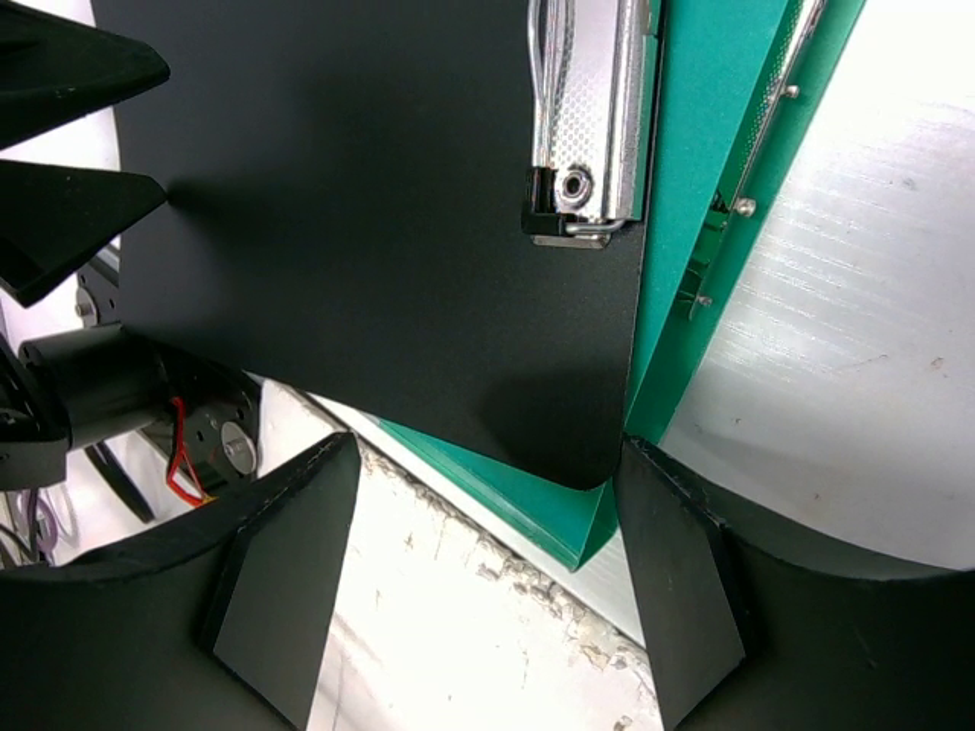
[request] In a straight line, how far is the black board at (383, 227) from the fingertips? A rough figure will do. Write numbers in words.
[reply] Nine centimetres.
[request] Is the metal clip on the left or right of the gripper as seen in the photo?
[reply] Right.
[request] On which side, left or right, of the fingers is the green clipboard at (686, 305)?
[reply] Right.
